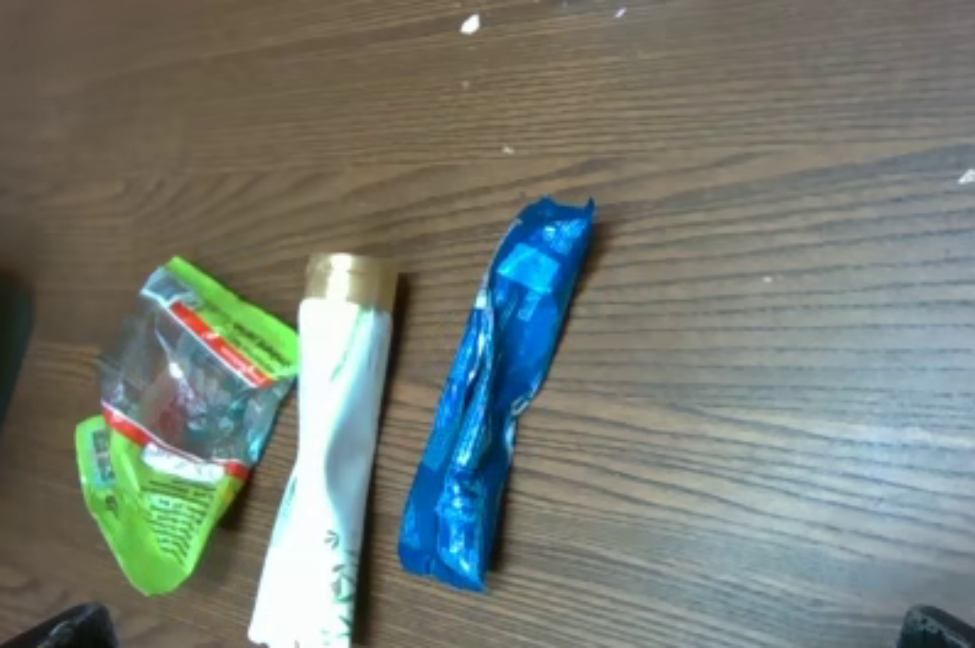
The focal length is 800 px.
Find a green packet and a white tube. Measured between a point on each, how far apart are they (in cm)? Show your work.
Green packet: at (200, 364), depth ≈ 45.9 cm
White tube: at (303, 614), depth ≈ 40.0 cm
Difference across the image ≈ 14.6 cm
Depth difference = 45.9 − 40.0 = 5.9 cm
Distance = √(difference across the image² + depth difference²) = √(14.6² + 5.9²) = 15.7 cm
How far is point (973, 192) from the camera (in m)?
0.321
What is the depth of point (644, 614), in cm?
35.0
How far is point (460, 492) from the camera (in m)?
0.362
